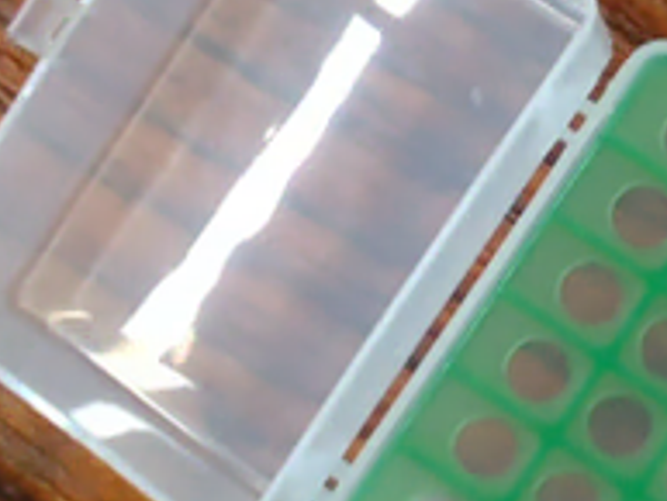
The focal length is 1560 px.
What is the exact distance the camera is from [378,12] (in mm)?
409

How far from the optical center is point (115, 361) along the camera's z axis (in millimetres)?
422

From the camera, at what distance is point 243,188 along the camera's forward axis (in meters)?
0.42

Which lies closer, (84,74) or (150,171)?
(84,74)

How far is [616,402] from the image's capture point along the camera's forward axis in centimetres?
27.7

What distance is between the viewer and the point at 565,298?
0.28 metres

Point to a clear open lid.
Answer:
[254, 164]

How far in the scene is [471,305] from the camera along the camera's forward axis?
0.920ft

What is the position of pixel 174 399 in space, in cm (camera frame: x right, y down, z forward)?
(-4.1, 3.9, 41.9)

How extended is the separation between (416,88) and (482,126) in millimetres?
20

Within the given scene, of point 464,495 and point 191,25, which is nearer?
point 464,495

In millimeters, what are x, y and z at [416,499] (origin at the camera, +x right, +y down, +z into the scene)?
(15, 45, 282)

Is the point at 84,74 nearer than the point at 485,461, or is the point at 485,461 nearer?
the point at 485,461

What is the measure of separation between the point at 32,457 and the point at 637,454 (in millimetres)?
204

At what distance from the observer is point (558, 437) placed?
10.97 inches

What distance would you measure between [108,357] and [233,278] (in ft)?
0.13

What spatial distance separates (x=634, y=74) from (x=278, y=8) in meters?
0.16

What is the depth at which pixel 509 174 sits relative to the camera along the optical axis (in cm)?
29.6
